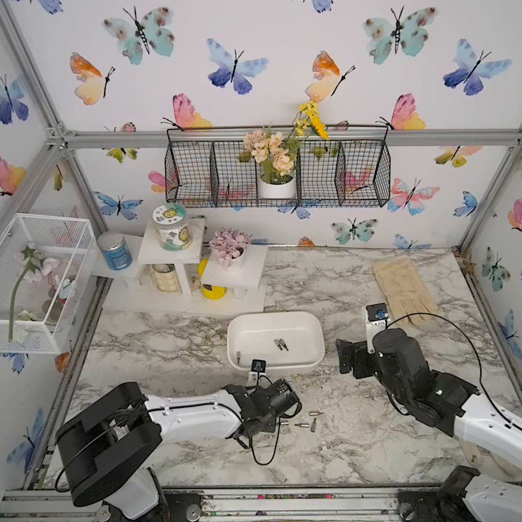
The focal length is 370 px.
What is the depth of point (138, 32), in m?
0.799
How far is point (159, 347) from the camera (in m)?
1.009
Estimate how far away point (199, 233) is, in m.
0.953
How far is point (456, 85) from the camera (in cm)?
88.5
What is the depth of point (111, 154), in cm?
100.8
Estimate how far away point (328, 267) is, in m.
1.189
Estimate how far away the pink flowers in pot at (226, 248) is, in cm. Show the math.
Actual size ≈ 8.8 cm
Opposite edges: (209, 242), (244, 253)
Apparent size = √((244 - 209)² + (253 - 242)²) = 37 px
Distance from the camera = focal length × actual size / apparent size = 370 × 8.8 / 37 = 88.0 cm
